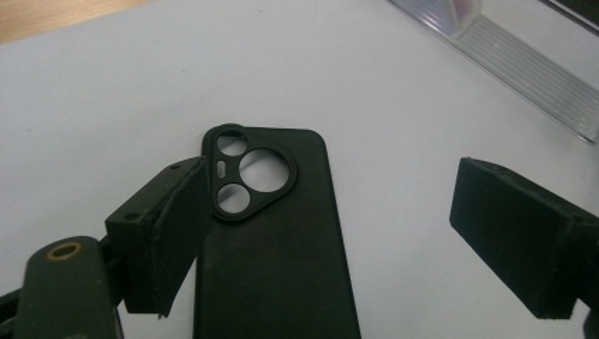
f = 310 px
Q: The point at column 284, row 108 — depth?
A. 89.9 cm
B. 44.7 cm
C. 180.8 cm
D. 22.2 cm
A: D
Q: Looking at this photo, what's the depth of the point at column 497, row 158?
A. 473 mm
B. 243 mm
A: B
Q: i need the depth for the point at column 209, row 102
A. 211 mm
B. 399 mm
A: A
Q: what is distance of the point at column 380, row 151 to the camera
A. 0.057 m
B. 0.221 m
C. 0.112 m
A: B
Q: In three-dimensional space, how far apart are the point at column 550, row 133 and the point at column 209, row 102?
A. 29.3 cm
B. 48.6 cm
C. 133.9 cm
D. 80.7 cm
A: A
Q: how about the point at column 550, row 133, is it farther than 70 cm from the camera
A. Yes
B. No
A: B
